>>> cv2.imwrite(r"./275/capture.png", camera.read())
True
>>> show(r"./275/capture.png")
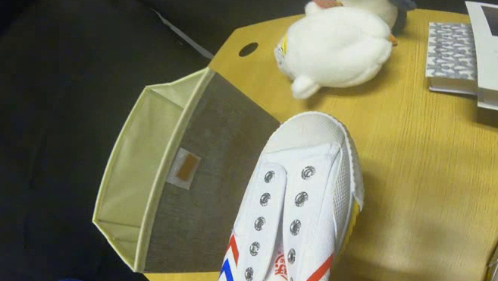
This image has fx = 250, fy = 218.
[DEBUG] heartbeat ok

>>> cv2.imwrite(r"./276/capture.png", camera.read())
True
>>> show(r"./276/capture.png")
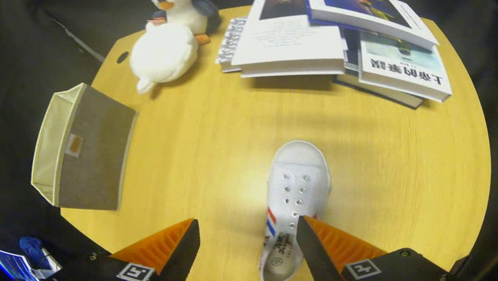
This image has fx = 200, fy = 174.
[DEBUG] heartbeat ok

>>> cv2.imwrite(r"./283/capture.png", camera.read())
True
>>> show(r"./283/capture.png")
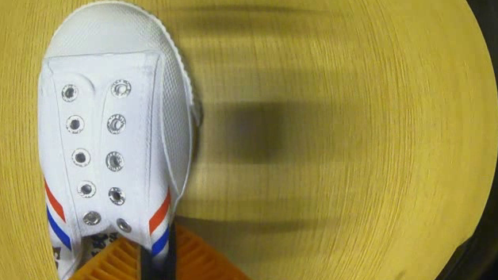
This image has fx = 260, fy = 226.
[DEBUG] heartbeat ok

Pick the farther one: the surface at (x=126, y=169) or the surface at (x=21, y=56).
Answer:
surface at (x=21, y=56)
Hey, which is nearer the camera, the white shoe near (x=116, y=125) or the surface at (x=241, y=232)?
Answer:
white shoe near (x=116, y=125)
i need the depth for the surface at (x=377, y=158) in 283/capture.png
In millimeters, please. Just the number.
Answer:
169
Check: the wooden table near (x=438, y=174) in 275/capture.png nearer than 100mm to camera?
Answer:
No
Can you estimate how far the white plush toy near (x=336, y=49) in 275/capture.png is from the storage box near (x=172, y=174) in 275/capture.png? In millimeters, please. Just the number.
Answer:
258
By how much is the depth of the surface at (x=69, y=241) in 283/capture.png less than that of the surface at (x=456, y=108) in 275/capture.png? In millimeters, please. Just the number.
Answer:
146
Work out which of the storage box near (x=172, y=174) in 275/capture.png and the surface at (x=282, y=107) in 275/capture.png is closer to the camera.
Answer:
storage box near (x=172, y=174) in 275/capture.png
